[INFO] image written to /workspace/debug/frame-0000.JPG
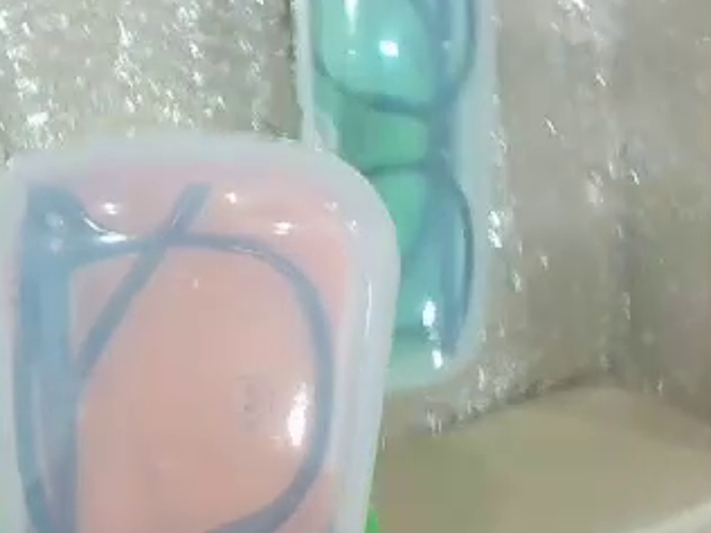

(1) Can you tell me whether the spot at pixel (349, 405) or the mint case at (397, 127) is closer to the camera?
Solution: the spot at pixel (349, 405)
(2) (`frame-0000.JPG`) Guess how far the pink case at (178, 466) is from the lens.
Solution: roughly 10.9 cm
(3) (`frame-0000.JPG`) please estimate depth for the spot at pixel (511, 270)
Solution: roughly 29.4 cm
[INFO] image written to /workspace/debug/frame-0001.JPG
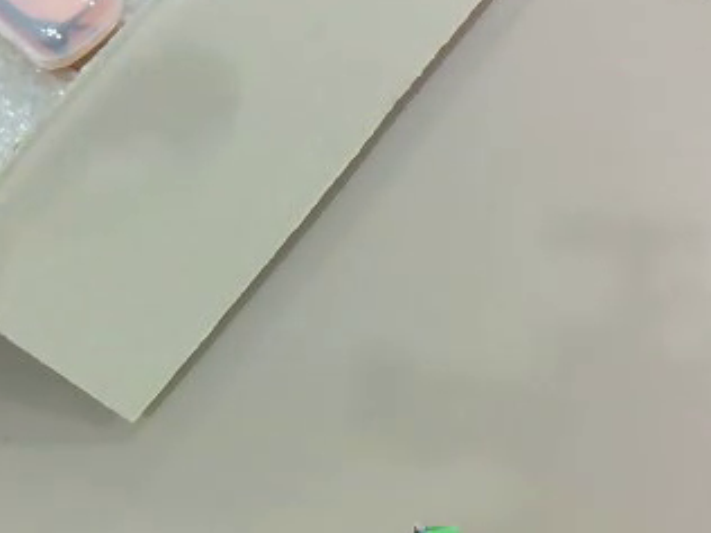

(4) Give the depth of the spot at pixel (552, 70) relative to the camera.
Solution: roughly 44.9 cm
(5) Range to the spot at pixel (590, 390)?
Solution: roughly 42.5 cm
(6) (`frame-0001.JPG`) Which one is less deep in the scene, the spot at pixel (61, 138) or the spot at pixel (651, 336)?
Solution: the spot at pixel (61, 138)
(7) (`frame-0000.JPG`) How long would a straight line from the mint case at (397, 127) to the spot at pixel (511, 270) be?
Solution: roughly 7.8 cm
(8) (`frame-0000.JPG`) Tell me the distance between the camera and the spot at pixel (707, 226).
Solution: roughly 26.2 cm
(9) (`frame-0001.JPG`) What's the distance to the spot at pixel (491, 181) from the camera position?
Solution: roughly 43.2 cm
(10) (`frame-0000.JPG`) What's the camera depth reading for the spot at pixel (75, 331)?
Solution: roughly 10.6 cm
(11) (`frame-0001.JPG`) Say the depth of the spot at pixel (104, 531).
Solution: roughly 37.2 cm
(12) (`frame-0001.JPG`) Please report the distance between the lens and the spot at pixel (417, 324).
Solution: roughly 41.3 cm
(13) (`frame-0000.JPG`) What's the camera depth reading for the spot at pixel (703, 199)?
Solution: roughly 26.0 cm
